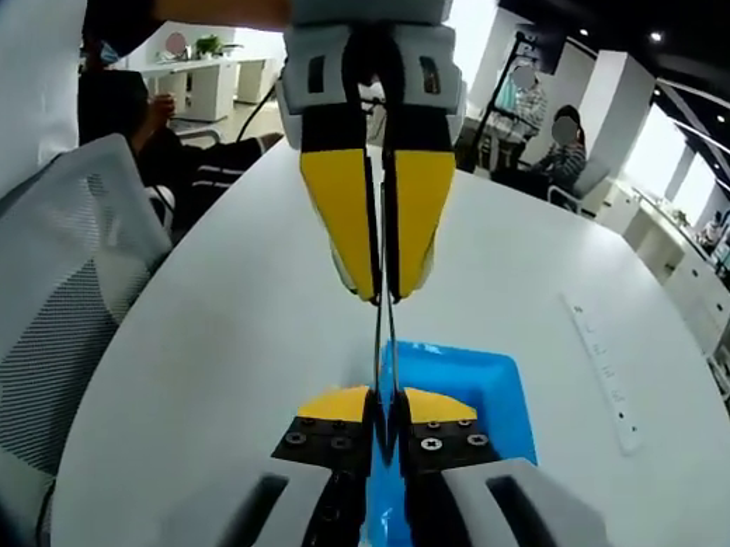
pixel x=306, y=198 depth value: 18.0 inches
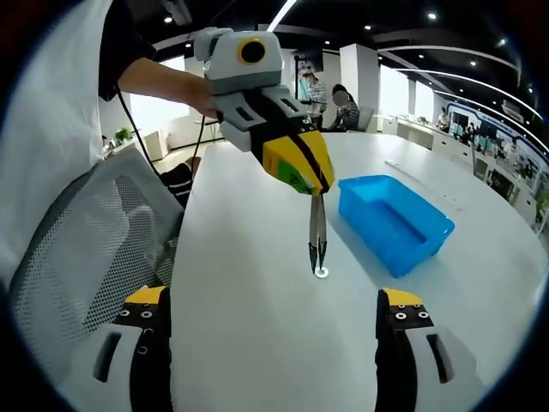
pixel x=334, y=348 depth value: 4.6 inches
